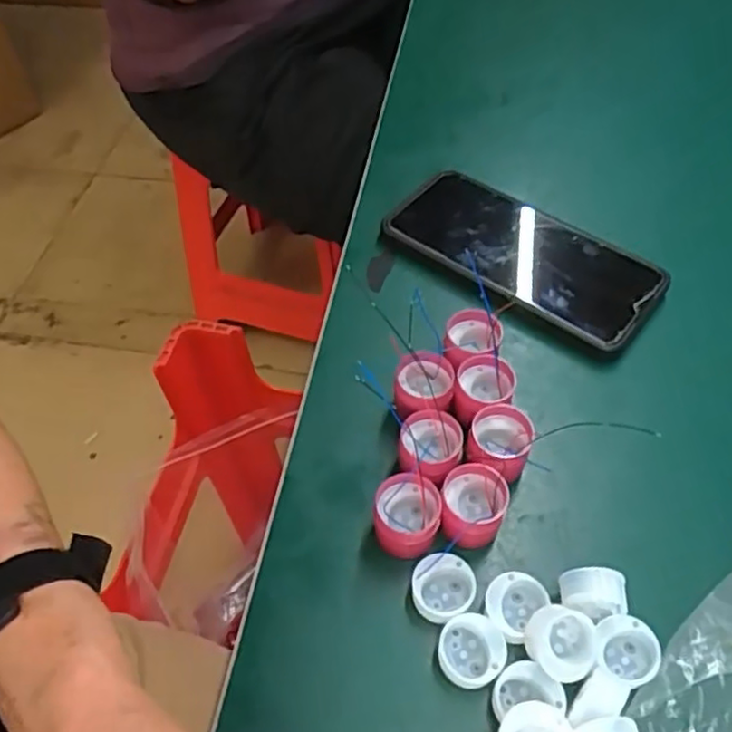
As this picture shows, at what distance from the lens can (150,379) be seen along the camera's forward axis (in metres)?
1.244

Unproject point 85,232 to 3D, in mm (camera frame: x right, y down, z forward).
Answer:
(-625, -298, 1515)

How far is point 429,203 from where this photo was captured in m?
0.451

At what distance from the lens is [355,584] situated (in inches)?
12.33

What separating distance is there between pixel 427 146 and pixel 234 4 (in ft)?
1.263

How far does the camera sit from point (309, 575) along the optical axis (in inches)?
12.35

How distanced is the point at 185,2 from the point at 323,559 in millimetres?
656

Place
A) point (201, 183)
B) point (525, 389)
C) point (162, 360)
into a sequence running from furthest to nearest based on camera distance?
1. point (201, 183)
2. point (162, 360)
3. point (525, 389)

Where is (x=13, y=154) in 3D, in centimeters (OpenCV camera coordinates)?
(-84.1, -50.4, 162.1)

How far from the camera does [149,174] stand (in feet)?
5.370

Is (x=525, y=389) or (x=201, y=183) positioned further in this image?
(x=201, y=183)

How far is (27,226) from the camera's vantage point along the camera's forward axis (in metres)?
1.503

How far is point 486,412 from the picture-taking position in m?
0.331

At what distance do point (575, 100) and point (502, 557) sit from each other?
390 millimetres

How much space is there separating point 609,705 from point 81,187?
5.259 ft

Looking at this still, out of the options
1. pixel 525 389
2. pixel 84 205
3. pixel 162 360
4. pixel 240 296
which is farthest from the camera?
pixel 84 205

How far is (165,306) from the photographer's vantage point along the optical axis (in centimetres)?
139.1

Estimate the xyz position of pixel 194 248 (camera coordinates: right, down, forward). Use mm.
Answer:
(-282, -193, 1118)

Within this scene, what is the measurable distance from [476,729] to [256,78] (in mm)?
757

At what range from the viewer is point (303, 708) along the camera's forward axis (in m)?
0.277

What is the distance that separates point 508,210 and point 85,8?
1.890 metres

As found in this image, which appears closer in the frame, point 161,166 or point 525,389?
point 525,389

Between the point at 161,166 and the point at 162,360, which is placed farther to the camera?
the point at 161,166
